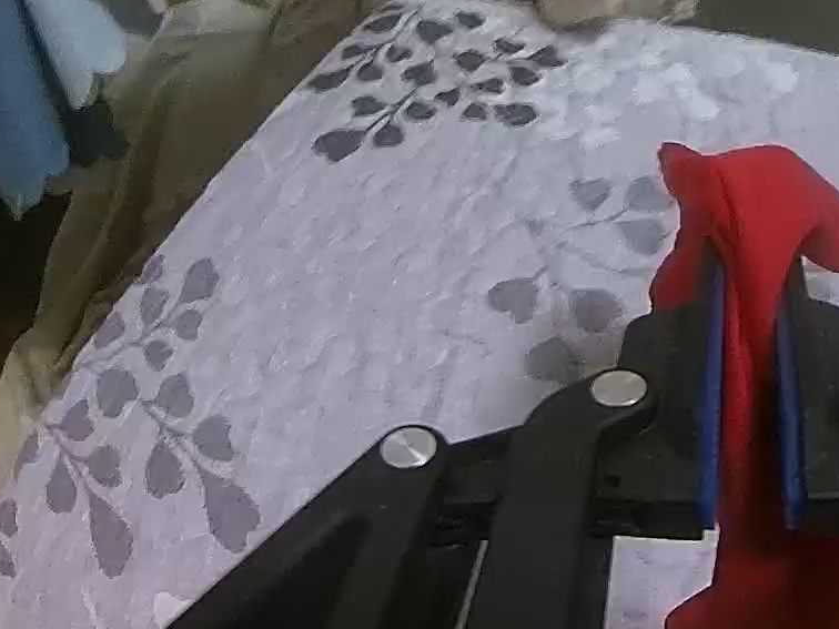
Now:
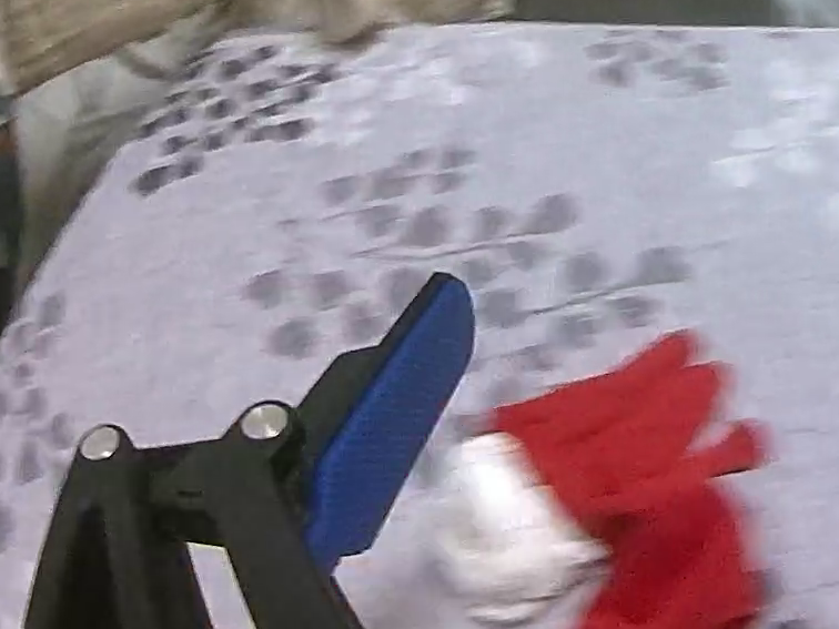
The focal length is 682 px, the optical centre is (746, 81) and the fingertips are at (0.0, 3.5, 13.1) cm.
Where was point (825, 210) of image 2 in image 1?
out of view
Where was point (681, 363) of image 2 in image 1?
out of view
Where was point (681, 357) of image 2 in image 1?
out of view
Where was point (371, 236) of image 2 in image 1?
[636, 253]
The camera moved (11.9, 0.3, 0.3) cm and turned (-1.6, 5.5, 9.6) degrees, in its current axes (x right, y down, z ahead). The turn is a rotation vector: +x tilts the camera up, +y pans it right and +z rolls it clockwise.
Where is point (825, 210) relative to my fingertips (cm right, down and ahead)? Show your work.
In image 1: out of view, so can't triangulate
Depth ~ 33.8 cm
Right of the camera = (x - centre x) * depth / focal length = (825 - 746) * 33.8 / 682 = 3.9 cm
Down from the camera = (y - centre y) * depth / focal length = (210 - 81) * 33.8 / 682 = 6.4 cm
Offset = (right, down, depth) - fingertips = (3.9, 6.4, 33.8) - (0.0, 3.5, 13.1) = (3.9, 2.9, 20.7) cm
Would the fingertips close on that exact spot? no
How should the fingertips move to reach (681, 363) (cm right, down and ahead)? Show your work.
In image 1: out of view, so can't triangulate
Depth ~ 25.0 cm
Right of the camera ~ -2.5 cm
Down from the camera ~ 11.1 cm
Offset = (right, down, depth) - fingertips = (-2.5, 11.1, 25.0) - (0.0, 3.5, 13.1) = (-2.5, 7.6, 11.9) cm
Would the fingertips close on that exact spot? no
